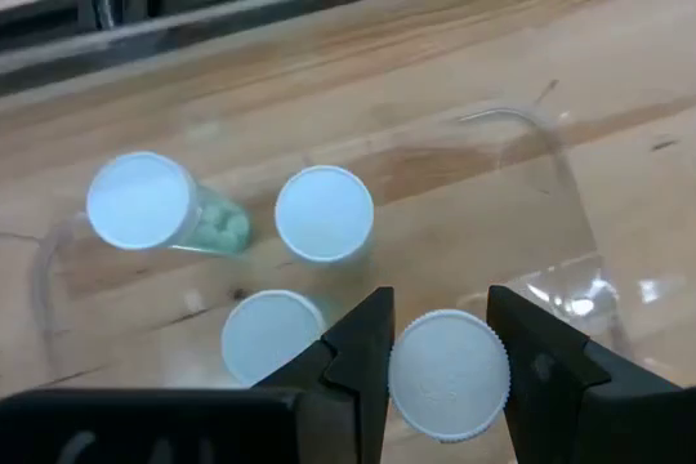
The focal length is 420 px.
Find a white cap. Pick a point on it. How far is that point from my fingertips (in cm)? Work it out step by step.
Where the fingertips would meet: pixel (446, 308), depth ≈ 11.0 cm
White cap: pixel (449, 374), depth ≈ 8.4 cm
Ahead = object depth − fingertip depth = 8.4 − 11.0 = -2.6 cm
Right of the fingertips ≈ -0.2 cm
Down from the fingertips ≈ 0.9 cm
Distance = √(ahead² + right² + down²) = √((-2.6)² + (-0.2)² + 0.9²) = 2.8 cm
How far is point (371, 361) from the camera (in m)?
0.07
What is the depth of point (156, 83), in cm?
17.5
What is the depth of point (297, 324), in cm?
14.2
